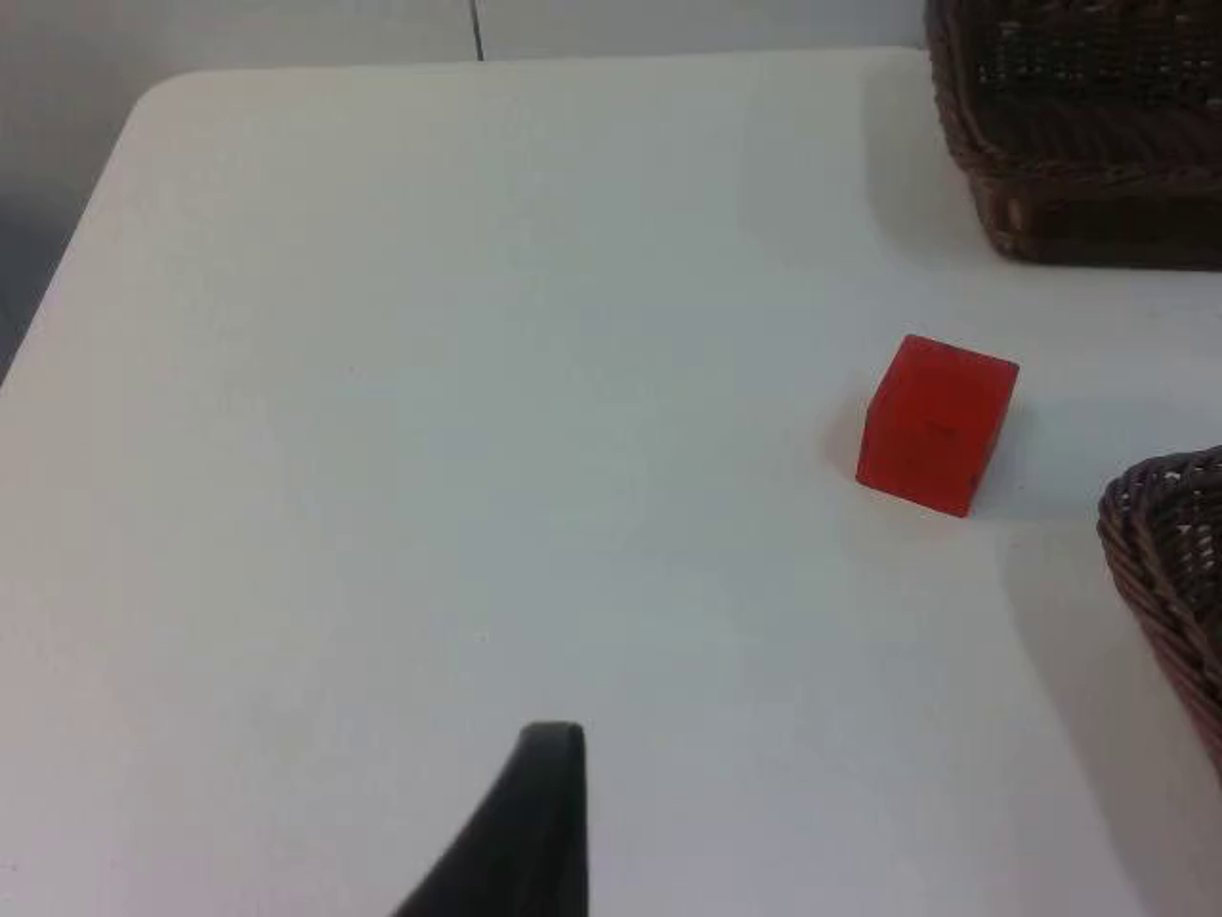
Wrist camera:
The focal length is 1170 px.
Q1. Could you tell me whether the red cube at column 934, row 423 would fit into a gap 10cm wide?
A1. Yes.

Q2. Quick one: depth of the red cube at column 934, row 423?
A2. 0.470m.

